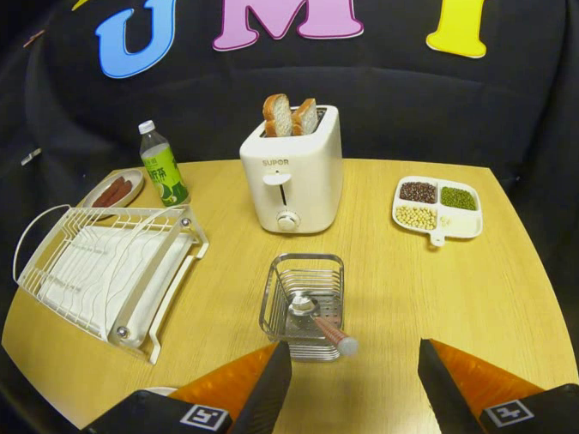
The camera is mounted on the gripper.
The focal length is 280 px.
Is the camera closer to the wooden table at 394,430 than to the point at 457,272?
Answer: yes
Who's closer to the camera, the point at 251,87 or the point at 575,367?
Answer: It looks like the point at 575,367 is nearer.
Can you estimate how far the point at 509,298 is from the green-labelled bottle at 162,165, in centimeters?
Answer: Around 61.1 cm.
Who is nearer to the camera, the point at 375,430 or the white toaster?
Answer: Pretty sure it's the point at 375,430.
